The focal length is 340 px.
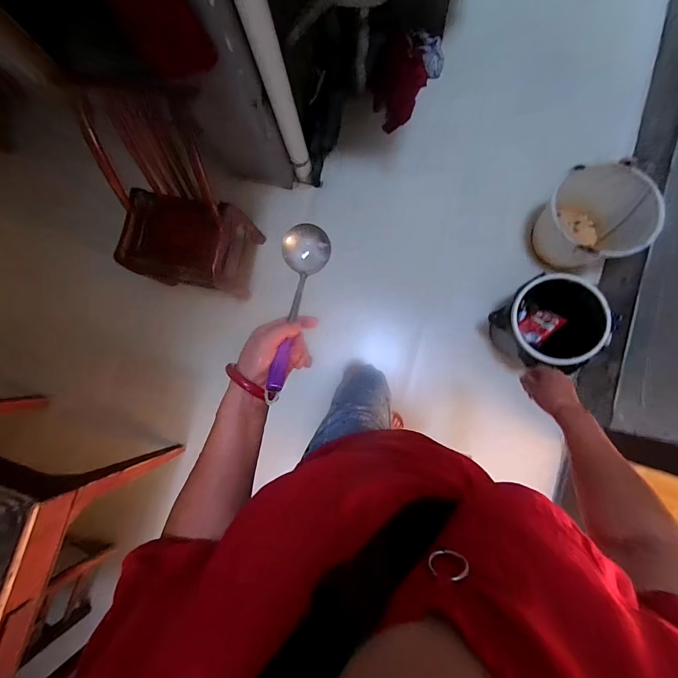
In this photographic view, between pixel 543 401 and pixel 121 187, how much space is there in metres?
1.264

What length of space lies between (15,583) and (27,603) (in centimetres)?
9.9

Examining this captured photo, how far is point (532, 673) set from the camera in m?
0.157

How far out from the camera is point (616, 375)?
3.497 feet

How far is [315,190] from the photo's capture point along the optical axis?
55.64 inches

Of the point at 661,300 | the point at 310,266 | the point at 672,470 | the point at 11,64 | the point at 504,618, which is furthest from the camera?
the point at 11,64

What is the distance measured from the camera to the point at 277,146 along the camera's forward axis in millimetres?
1188

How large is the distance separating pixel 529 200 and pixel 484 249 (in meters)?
0.216

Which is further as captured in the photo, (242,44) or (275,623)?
(242,44)

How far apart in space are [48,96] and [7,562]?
6.098 feet

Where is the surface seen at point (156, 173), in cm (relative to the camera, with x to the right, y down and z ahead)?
(-57.3, -51.9, 105.0)

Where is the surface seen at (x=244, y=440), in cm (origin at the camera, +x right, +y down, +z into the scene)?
(-11.3, 12.0, 40.2)

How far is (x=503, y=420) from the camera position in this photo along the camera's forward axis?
1.296 m

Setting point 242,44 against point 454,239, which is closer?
point 242,44

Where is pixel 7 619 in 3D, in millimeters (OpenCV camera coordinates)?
(-713, 602, 717)

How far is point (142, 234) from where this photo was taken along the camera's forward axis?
3.804 feet

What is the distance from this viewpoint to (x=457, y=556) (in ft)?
0.690

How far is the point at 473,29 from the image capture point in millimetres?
1360

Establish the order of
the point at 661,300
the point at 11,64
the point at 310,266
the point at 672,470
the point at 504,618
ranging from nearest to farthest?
the point at 504,618, the point at 310,266, the point at 672,470, the point at 661,300, the point at 11,64

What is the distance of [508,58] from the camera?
1.281 meters

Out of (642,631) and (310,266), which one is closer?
(642,631)

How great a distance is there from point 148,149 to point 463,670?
1271 millimetres

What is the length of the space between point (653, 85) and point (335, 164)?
1251mm
